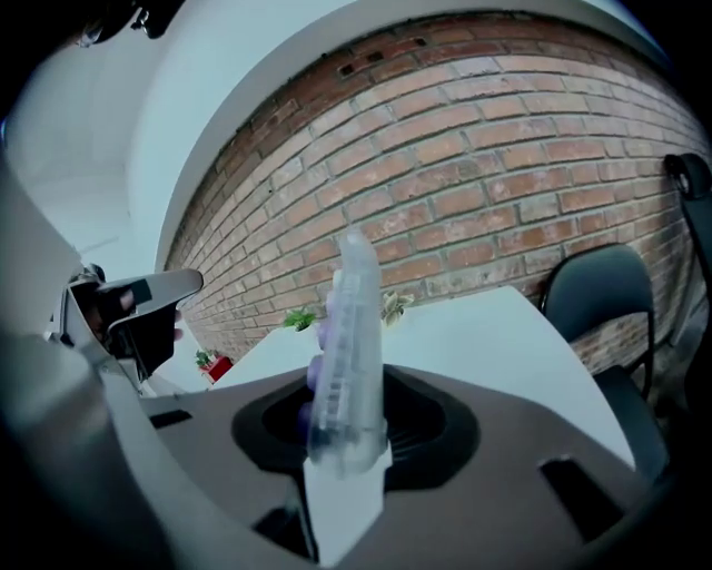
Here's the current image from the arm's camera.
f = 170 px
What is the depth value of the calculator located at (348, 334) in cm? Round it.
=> 9 centimetres.
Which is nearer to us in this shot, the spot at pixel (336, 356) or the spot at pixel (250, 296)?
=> The spot at pixel (336, 356).
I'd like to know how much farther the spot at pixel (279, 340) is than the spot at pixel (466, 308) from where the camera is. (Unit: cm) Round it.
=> 20 centimetres.
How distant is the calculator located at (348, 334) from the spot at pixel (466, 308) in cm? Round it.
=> 33 centimetres.
